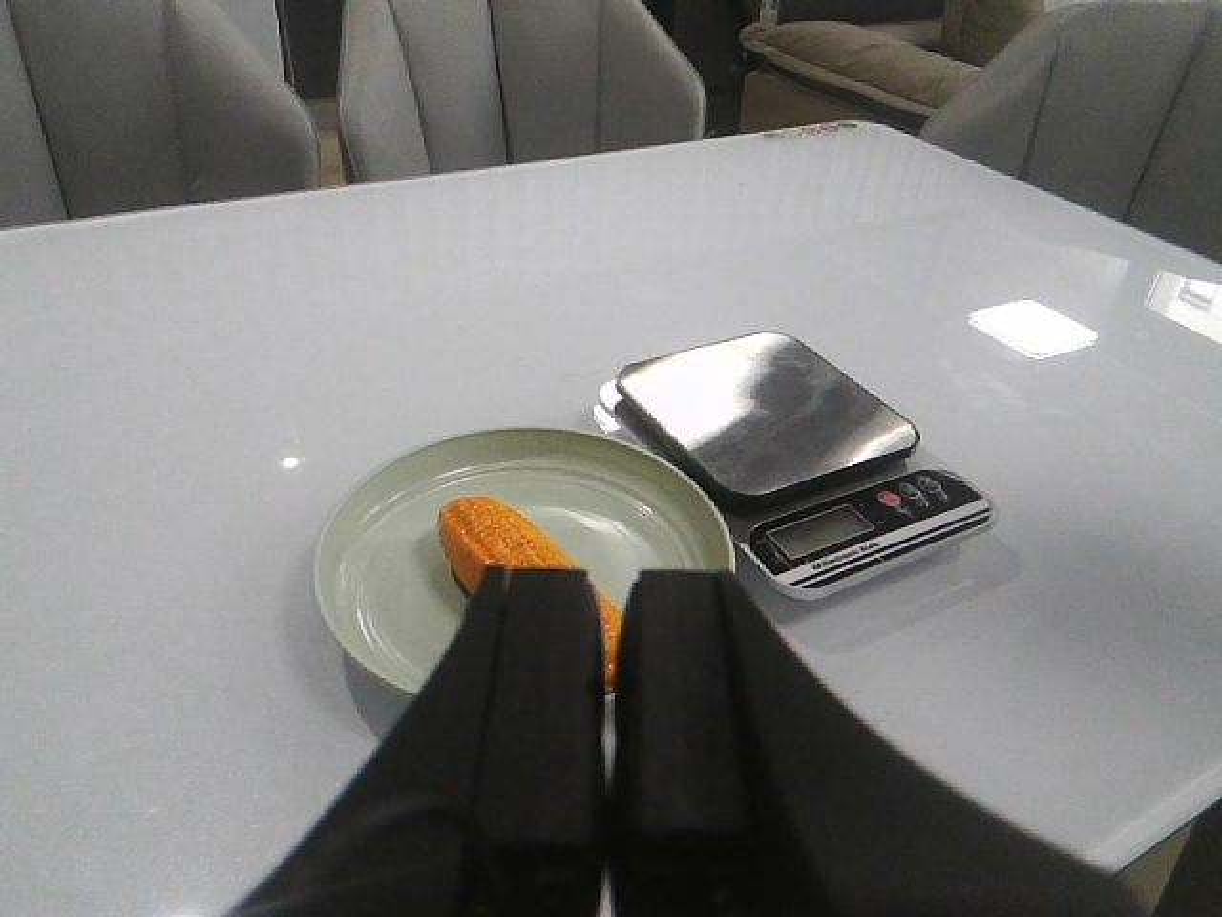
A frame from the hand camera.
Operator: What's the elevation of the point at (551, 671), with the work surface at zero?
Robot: Its height is 10.3 inches.
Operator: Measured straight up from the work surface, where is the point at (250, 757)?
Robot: Its height is 0.0 inches.
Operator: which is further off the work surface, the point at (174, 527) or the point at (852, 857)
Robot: It's the point at (852, 857).
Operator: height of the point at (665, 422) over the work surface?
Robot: Its height is 1.6 inches.
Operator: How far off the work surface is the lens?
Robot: It's 13.1 inches up.
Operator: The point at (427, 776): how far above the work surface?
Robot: It's 10.5 inches up.
